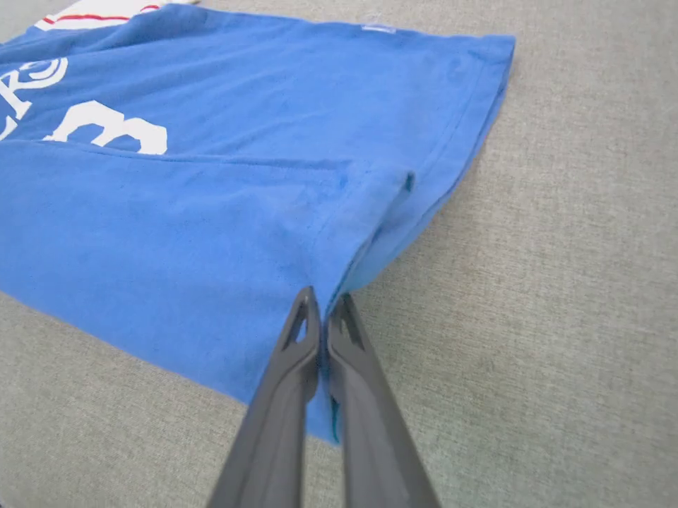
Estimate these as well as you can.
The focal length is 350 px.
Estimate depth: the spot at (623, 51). approx. 8.6 in
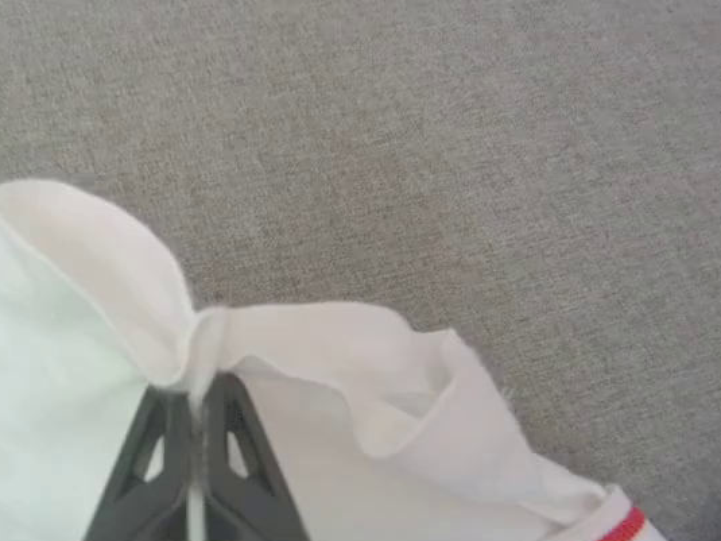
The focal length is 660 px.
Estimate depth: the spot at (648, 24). approx. 9.6 in
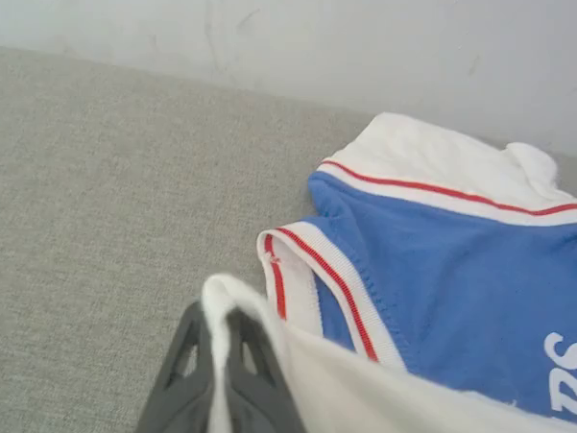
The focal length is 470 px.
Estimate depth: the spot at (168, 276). approx. 9.1 in
